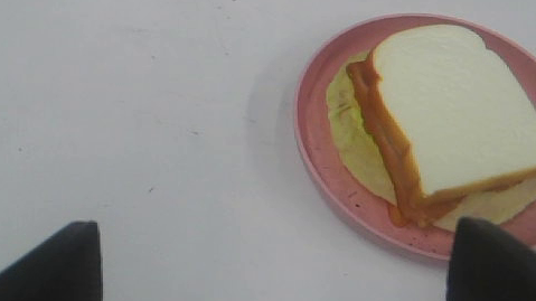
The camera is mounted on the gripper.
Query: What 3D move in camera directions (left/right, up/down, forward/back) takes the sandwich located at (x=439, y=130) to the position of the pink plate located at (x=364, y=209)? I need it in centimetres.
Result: left by 4.7, down by 5.4 and forward by 1.2
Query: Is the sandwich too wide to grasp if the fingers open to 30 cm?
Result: No.
